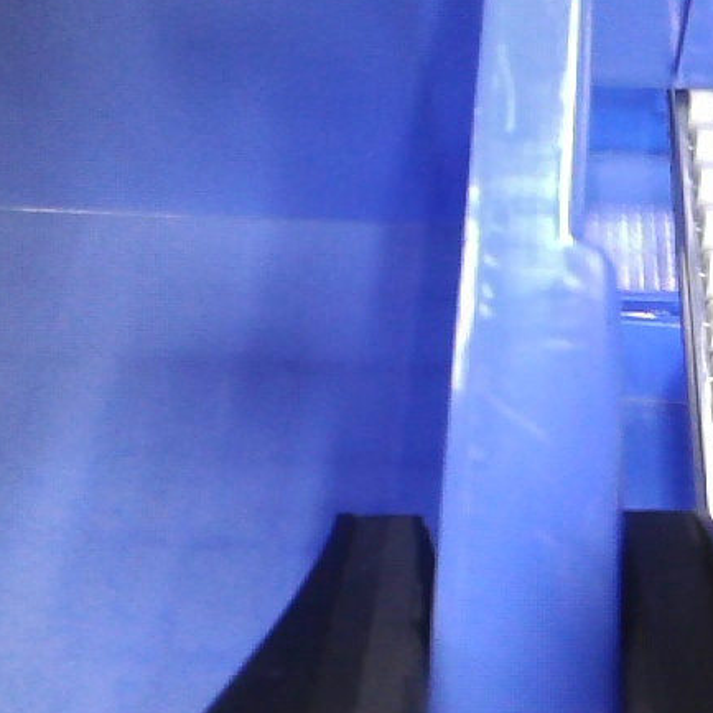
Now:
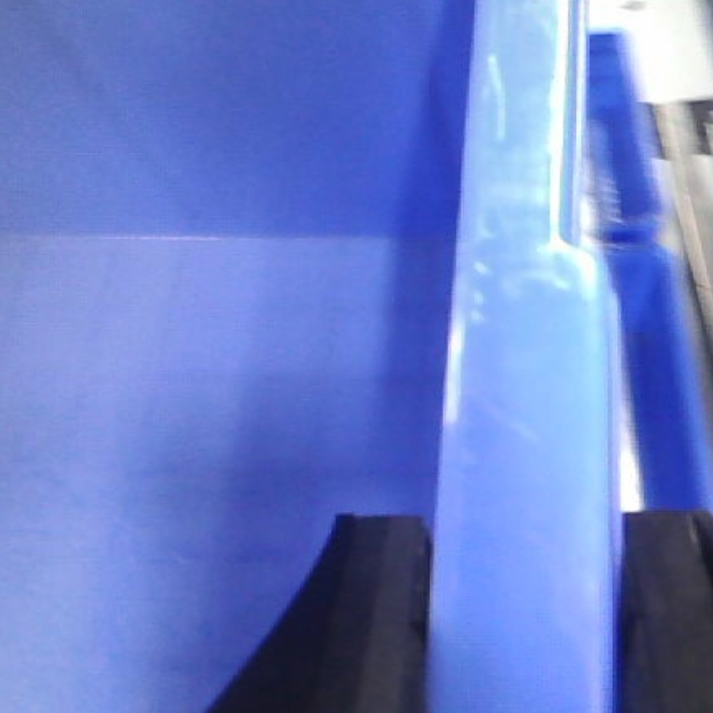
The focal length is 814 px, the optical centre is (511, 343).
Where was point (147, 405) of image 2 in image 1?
[105, 527]
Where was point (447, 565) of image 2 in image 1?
moved
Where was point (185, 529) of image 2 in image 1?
[151, 668]
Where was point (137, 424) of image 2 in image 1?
[95, 548]
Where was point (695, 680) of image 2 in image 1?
on the gripper
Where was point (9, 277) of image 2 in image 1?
out of view
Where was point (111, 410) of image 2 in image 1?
[66, 533]
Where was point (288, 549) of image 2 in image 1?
hidden
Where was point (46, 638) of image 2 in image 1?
out of view
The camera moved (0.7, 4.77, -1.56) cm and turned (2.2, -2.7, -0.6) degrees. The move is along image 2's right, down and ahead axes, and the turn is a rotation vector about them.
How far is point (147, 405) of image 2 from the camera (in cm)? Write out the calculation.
In image 1: (105, 527)
Lens distortion: small
With the camera's turn undone = (105, 527) rotated by (-2.2, 2.7, 0.6) degrees = (146, 552)
Shift in y = 552 - 405 = 147 px
Pixels from centre = 552 - 343 = 209 px
Depth = (focal length * move down - pixels from centre * move ahead) / shift = (814 * 4.77 - 209 * (-1.56)) / 147 = (3882.78 - (-326.04)) / 147 = 4208.82 / 147 = 28.6 cm
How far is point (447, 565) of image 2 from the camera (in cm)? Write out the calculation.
In image 1: it moved, so can't triangulate
Estimated depth ≈ 10.2 cm
